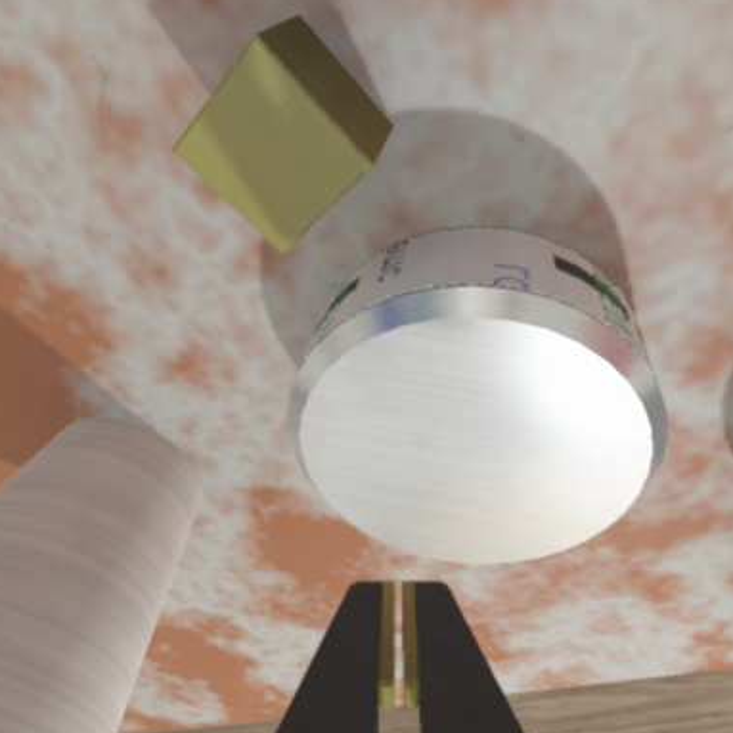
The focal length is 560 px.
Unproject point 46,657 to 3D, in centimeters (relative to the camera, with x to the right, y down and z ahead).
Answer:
(-7.2, 6.7, 12.8)

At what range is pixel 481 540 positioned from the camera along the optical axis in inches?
5.43

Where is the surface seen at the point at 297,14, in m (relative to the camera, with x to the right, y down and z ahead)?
(-0.012, -0.065, 0.109)

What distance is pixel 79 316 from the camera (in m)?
0.163

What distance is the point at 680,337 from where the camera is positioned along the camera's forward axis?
132mm

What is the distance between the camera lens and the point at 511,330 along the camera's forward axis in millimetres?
100

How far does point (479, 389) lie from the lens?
109 millimetres

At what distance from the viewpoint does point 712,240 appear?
0.117 meters

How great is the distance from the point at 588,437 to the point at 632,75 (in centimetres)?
6.9

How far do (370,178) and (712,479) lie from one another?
0.430 ft

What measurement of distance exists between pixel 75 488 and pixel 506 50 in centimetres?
15.3

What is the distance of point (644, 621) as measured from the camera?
0.679ft

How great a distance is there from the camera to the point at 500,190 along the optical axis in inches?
4.73
